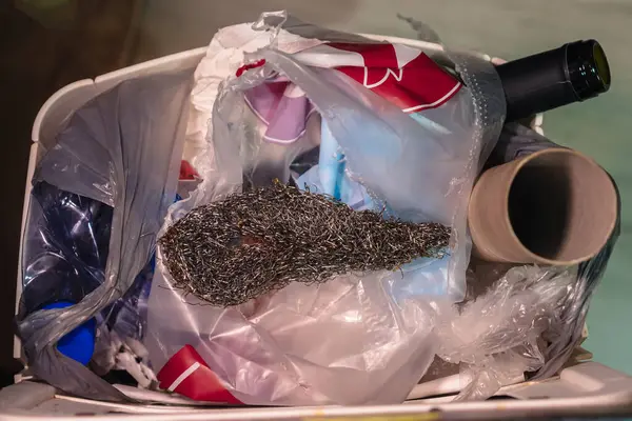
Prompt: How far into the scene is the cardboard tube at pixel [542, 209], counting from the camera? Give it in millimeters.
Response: 394 mm

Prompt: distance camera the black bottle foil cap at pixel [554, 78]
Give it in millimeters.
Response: 391 mm

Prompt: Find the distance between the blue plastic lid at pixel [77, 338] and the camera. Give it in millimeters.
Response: 383 mm

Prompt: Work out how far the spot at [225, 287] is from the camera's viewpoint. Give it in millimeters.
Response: 367 mm

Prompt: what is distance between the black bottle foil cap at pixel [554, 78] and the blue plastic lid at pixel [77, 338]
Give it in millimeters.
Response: 242 mm

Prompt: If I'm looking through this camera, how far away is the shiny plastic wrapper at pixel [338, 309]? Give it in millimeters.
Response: 401 mm

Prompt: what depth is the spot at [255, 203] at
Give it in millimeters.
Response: 360 mm

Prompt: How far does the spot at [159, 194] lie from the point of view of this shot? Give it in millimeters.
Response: 395 mm

